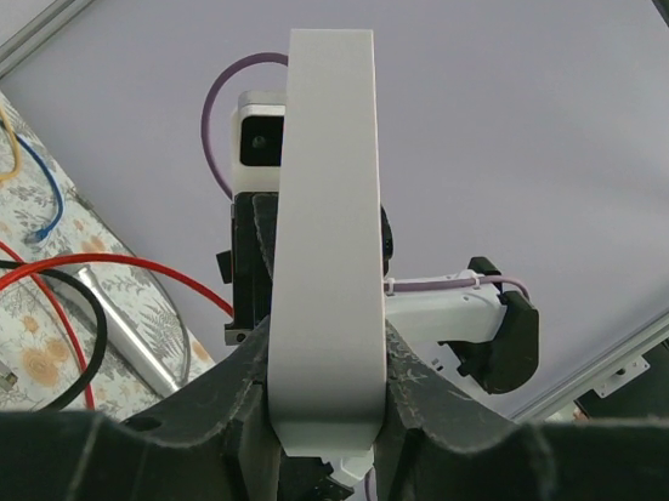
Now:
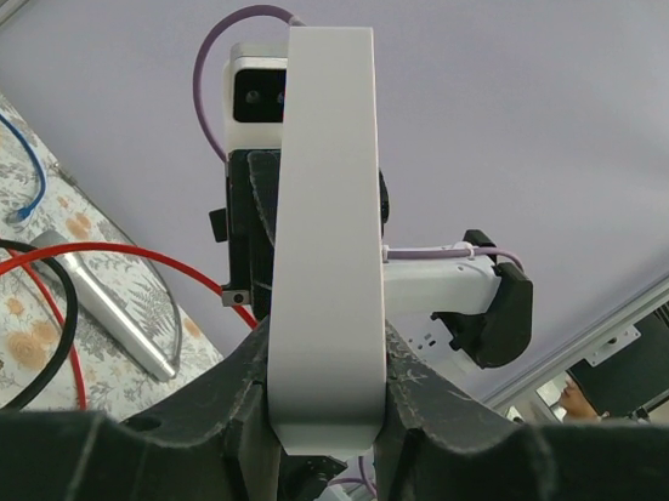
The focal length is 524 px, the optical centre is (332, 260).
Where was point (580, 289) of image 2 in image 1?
[588, 318]
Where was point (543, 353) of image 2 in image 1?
[550, 384]
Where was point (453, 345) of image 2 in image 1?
[461, 370]
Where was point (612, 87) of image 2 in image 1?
[616, 120]
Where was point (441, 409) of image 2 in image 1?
on the gripper
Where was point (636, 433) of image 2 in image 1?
on the gripper
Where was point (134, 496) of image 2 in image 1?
on the gripper
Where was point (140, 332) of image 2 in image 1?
[150, 353]
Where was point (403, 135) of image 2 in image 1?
[411, 164]
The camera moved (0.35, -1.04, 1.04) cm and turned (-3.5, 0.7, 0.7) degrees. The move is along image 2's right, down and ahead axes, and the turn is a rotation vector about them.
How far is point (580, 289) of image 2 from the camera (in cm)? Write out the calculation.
Match in image 1: (588, 318)
Lens distortion: small
Corrected for the turn = (588, 318) rotated by (3.5, -0.7, -0.7) degrees = (579, 282)
Shift in y = 282 - 289 = -7 px, too small to triangulate
Depth ~ 92.0 cm
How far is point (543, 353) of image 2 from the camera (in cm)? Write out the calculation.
Match in image 1: (550, 384)
Lens distortion: small
Corrected for the turn = (550, 384) rotated by (3.5, -0.7, -0.7) degrees = (541, 348)
Shift in y = 348 - 353 = -5 px, too small to triangulate
Depth ~ 94.1 cm
